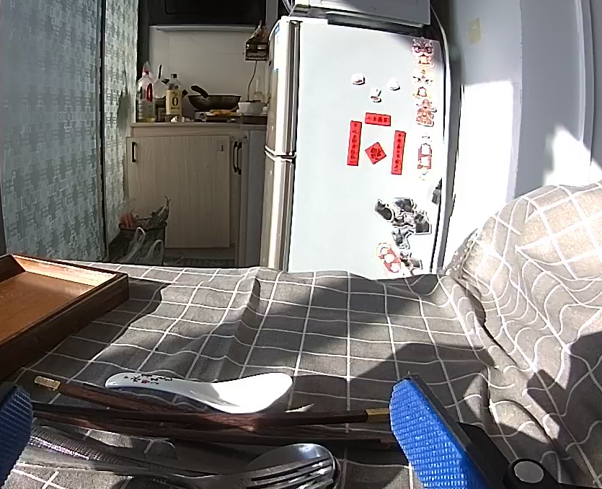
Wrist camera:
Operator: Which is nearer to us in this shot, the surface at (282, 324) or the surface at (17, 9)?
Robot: The surface at (282, 324).
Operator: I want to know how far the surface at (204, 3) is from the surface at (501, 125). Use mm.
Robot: 2163 millimeters.
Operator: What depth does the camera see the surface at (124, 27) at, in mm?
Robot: 2031 millimeters.
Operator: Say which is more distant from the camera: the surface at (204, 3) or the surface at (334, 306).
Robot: The surface at (204, 3).
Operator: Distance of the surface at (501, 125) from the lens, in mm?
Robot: 819 millimeters.
